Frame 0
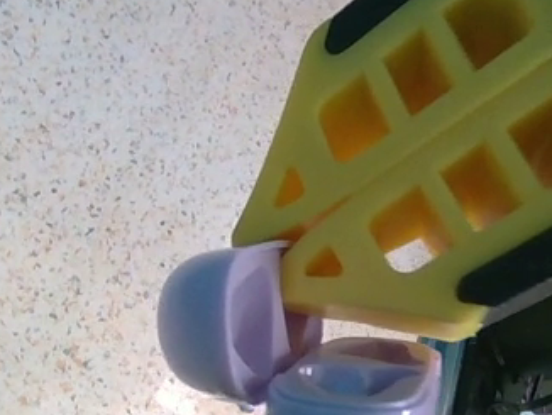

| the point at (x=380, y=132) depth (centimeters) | 10.6 |
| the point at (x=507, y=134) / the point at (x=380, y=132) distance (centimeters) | 2.5 |
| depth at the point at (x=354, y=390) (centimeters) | 8.4 |
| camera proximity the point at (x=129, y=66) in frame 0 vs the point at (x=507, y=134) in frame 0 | point at (x=507, y=134) in frame 0 |
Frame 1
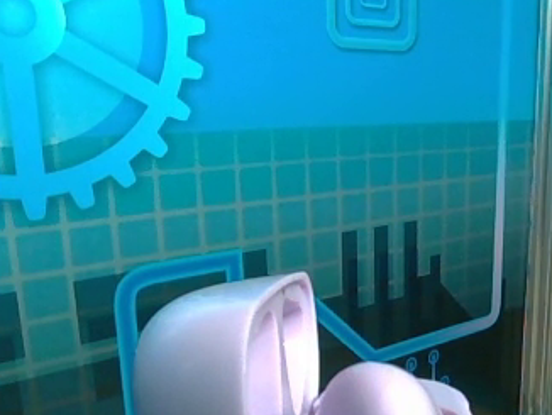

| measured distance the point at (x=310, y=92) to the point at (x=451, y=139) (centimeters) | 19.7 |
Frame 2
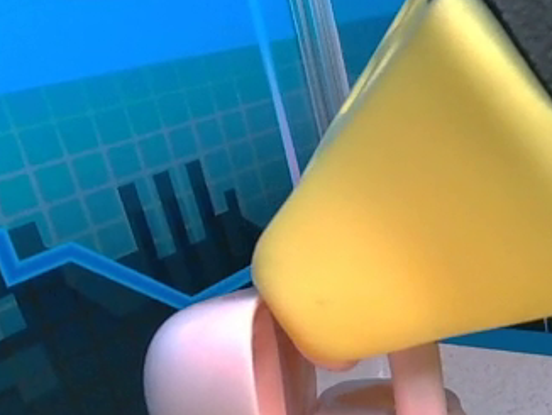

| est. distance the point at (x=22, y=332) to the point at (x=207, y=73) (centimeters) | 33.6 |
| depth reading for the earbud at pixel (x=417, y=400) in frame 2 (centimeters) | 6.8 |
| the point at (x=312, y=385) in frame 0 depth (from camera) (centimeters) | 8.1 |
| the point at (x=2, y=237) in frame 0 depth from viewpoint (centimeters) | 28.5 |
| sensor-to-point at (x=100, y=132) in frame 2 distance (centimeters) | 67.6 |
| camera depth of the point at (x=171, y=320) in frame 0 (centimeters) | 8.7 |
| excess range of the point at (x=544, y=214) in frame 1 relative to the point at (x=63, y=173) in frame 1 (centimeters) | 28.5 |
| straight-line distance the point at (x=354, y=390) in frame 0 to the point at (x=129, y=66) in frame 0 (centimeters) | 29.5 |
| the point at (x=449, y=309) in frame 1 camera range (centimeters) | 77.3 |
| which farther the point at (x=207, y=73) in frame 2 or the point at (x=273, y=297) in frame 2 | point at (x=207, y=73) in frame 2 |
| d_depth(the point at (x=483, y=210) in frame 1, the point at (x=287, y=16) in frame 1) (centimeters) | 16.7 |
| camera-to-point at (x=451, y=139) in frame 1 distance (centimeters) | 74.1 |
